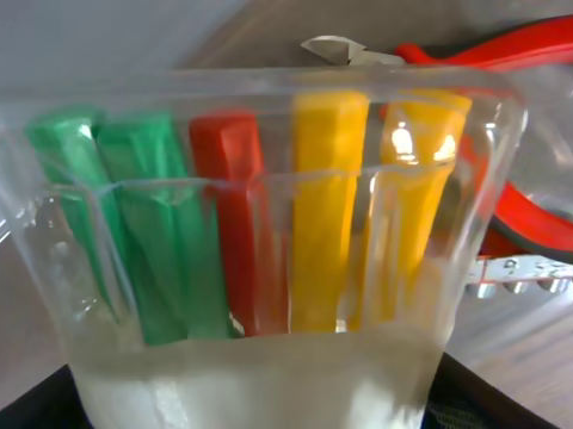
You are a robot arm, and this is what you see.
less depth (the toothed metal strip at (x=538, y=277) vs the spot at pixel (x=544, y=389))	The toothed metal strip at (x=538, y=277).
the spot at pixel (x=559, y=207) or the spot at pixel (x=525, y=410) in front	The spot at pixel (x=525, y=410).
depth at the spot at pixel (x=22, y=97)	0.125 m.
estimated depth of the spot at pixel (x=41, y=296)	0.144 m.
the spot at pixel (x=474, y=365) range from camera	0.162 m.
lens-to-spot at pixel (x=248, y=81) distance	0.126 m.
